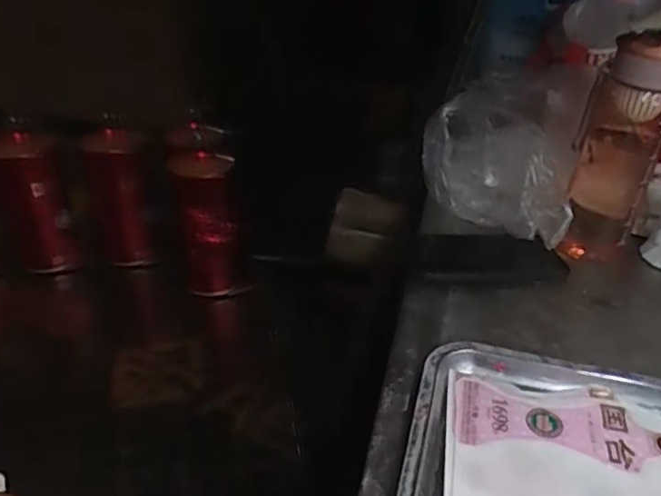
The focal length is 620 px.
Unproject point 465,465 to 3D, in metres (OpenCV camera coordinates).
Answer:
(0.091, 0.146, 0.412)

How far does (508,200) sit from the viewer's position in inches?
26.92

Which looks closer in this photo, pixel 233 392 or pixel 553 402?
pixel 553 402

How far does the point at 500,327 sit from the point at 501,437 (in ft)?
0.53

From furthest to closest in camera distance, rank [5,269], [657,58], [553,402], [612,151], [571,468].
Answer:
[5,269] → [612,151] → [657,58] → [553,402] → [571,468]

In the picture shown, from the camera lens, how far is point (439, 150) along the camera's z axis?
0.72m

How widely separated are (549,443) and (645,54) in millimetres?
370

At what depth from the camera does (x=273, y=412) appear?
2.096 ft

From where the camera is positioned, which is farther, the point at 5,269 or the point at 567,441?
the point at 5,269

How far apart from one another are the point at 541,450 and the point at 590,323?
199 mm

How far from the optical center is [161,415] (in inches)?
25.72

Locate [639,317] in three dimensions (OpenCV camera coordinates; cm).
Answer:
(30.1, 6.8, 58.8)

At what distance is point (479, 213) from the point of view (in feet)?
2.38

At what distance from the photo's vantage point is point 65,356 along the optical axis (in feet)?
2.91

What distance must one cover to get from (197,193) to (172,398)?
260 millimetres

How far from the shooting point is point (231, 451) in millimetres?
603

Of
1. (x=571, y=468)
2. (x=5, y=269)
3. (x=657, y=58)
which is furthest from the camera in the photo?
(x=5, y=269)

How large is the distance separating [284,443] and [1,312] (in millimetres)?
520

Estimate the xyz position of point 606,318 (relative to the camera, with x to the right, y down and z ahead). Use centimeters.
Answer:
(27.0, 6.9, 59.0)

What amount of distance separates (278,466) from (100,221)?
20.98 inches

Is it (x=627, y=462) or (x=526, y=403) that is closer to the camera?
(x=627, y=462)

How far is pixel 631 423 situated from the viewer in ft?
1.47

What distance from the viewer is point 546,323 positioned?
0.59m
